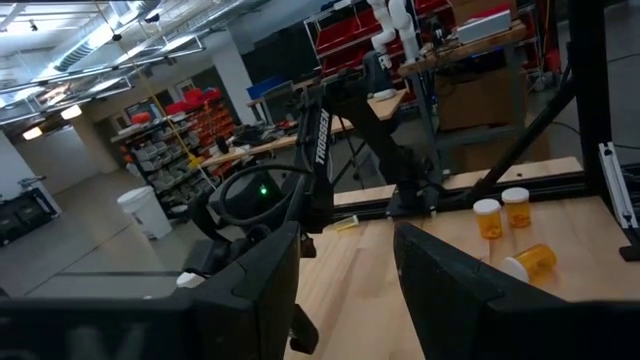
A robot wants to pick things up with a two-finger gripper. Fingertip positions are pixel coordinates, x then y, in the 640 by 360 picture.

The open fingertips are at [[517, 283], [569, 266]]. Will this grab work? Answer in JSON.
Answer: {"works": false, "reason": "slips"}

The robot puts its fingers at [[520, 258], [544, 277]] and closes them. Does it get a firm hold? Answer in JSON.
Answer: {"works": true}

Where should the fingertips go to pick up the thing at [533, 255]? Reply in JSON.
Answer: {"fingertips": [[514, 281], [561, 261]]}

